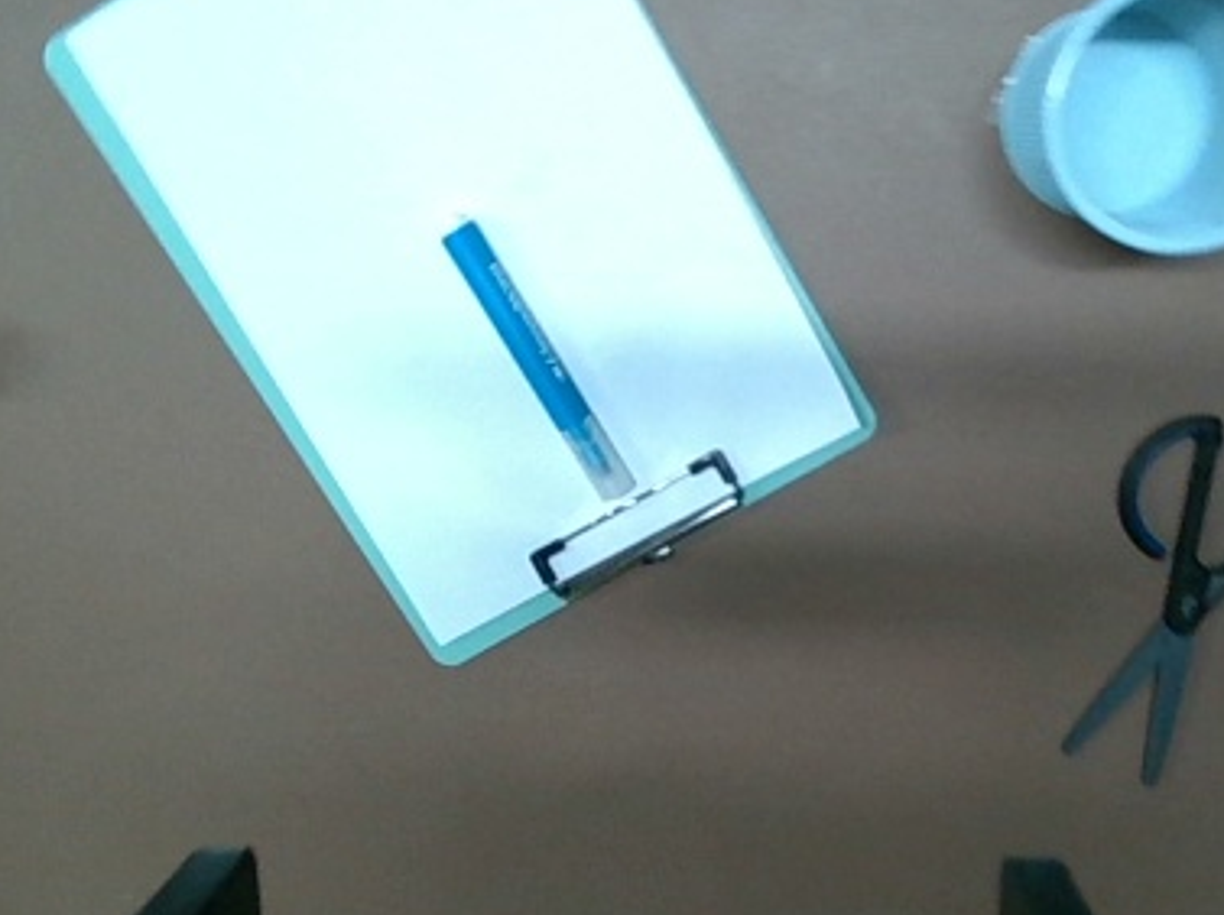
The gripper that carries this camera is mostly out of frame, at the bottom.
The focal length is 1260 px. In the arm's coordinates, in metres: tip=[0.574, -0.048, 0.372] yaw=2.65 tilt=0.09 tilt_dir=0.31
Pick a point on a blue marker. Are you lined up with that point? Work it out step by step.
Blue marker: at (469, 248)
Going straight down, the gripper lands at: (744, 419)
Offset right in the picture ≈ -0.109 m
Offset up in the picture ≈ 0.073 m
Picture right, in the arm's axes = (cos(yaw), sin(yaw)) = (cos(2.65), sin(2.65)) = (-0.882, 0.472)
Picture up, in the arm's axes = (-sin(yaw), cos(yaw)) = (-0.472, -0.882)
Move = offset right * picture right + offset up * picture up = -0.109 * (-0.882, 0.472) + 0.073 * (-0.472, -0.882) = (0.062, -0.116) m
Target = tip + move = (0.574, -0.048) + (0.062, -0.116) = (0.636, -0.164) m
Distance to move = sqrt(0.062^2 + (-0.116)^2) = 0.132 m
Lined up (within 0.02 m)? 0.132 >= 0.02, so no
